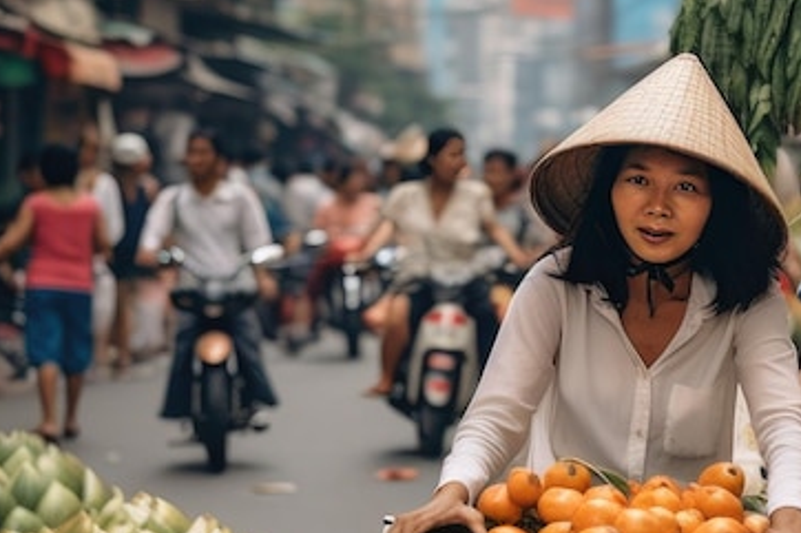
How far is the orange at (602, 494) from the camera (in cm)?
378.5
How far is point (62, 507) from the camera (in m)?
7.613
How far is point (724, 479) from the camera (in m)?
3.987
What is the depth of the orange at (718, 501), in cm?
382.3
